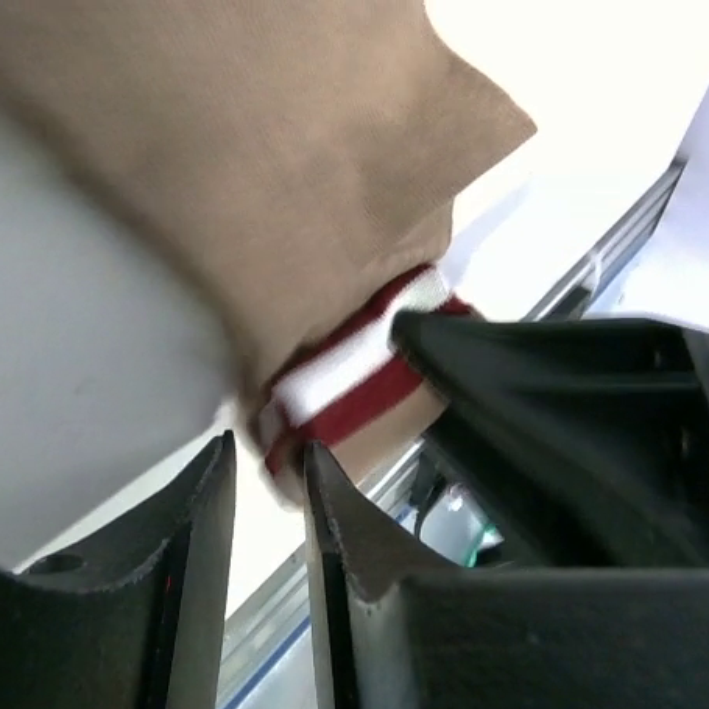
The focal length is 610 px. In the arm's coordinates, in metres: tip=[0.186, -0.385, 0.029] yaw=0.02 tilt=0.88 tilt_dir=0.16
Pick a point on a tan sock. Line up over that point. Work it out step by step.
Tan sock: at (290, 147)
Spot straight below the gripper: (217, 414)
Offset right in the image ≈ 0.024 m
Offset up in the image ≈ 0.064 m
Image right, in the arm's axes = (cos(yaw), sin(yaw)) = (cos(0.02), sin(0.02)) = (1.000, 0.020)
Image up, in the arm's axes = (-sin(yaw), cos(yaw)) = (-0.020, 1.000)
Move = offset right × image right + offset up × image up = 0.024 × (1.000, 0.020) + 0.064 × (-0.020, 1.000) = (0.023, 0.064) m
New position = tip + move = (0.186, -0.385) + (0.023, 0.064) = (0.209, -0.321) m
Distance to move = √(0.023² + 0.064²) = 0.068 m
Lined up before the move (within 0.02 m)? 0.068 ≥ 0.02, so no
